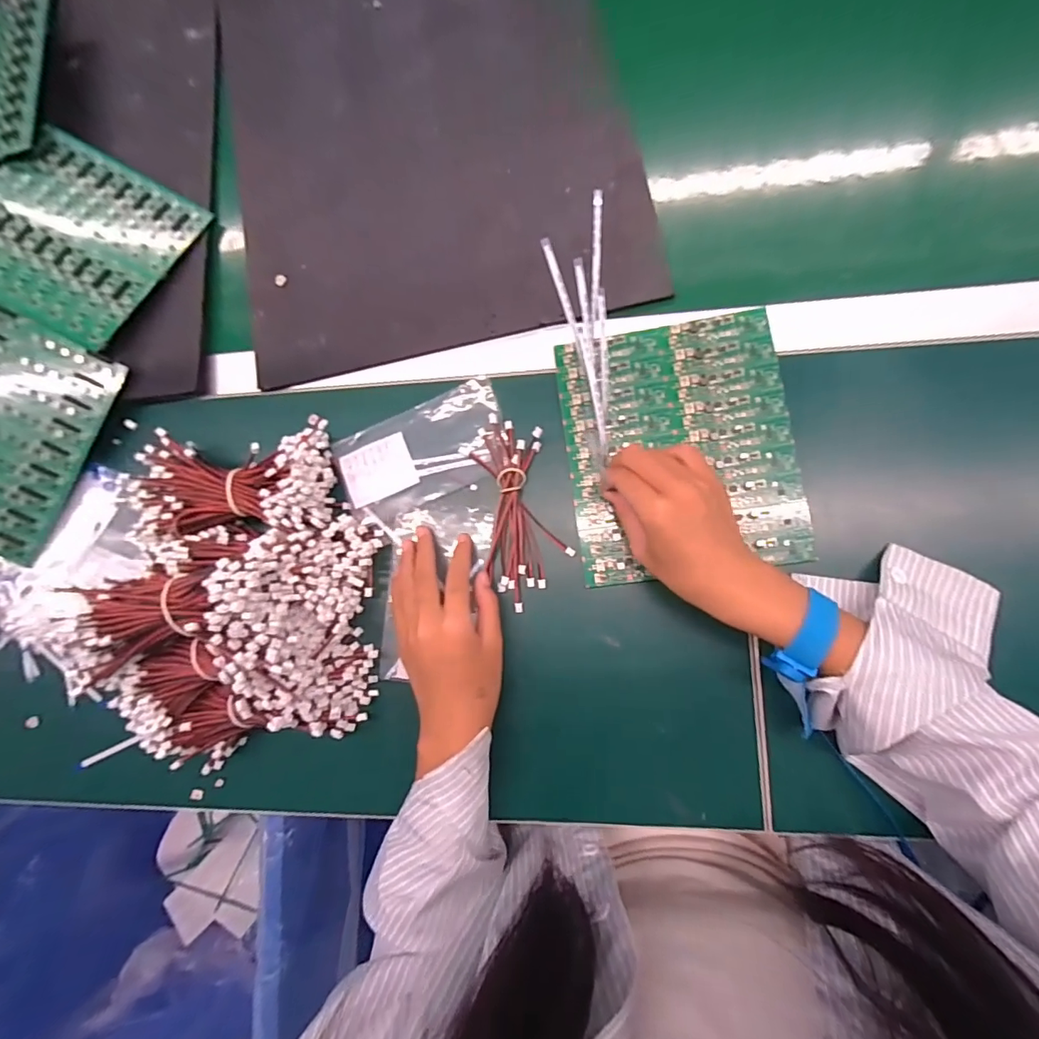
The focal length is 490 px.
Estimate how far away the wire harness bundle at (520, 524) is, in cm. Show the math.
Endpoints: (493, 422), (537, 589)
Real span ≈ 13.6 cm
Span in pixels = √((537 − 493)² + (589 − 422)²) = 173 px
Distance = focal length × real span ÷ span in pixels = 490 × 13.6 ÷ 173 = 38.5 cm
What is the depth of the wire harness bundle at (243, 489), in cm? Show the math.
Endpoints: (132, 493), (335, 474)
Real span ≈ 16.9 cm
Span in pixels = √((335 − 132)² + (493 − 474)²) = 204 px
Distance = focal length × real span ÷ span in pixels = 490 × 16.9 ÷ 204 = 40.6 cm
